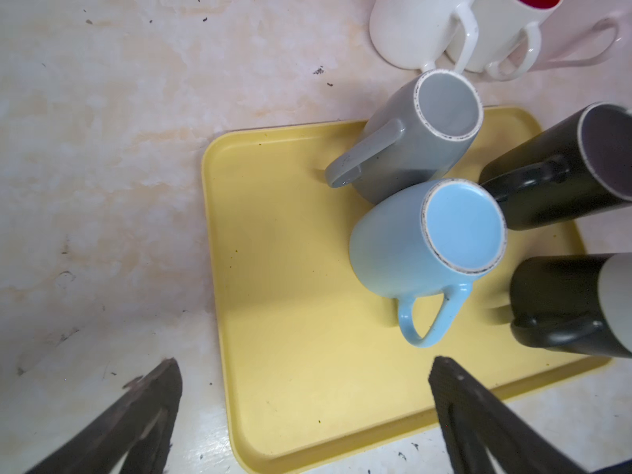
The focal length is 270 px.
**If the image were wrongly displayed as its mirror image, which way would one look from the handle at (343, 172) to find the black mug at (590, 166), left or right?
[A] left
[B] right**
[A] left

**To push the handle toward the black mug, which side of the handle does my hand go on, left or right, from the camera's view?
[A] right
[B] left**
[B] left

